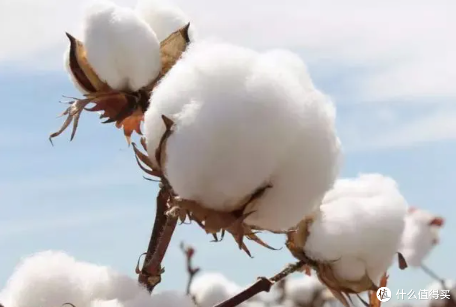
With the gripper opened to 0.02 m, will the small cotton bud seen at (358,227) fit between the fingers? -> no
